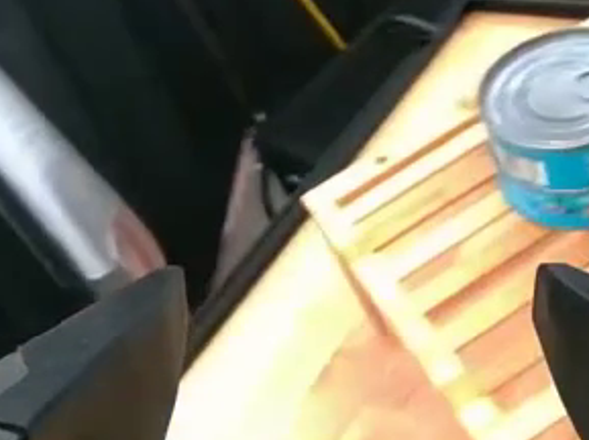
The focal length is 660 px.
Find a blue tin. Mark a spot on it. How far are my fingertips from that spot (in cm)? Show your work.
Where the fingertips would meet: at (356, 304), depth ≈ 11.0 cm
Blue tin: at (549, 129), depth ≈ 29.5 cm
Ahead = object depth − fingertip depth = 29.5 − 11.0 = 18.5 cm
Right of the fingertips ≈ 10.4 cm
Down from the fingertips ≈ -4.6 cm
Total distance = √(ahead² + right² + down²) = √(18.5² + 10.4² + (-4.6)²) = 21.7 cm
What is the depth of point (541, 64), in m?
0.316
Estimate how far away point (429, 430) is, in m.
0.477
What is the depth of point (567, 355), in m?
0.095
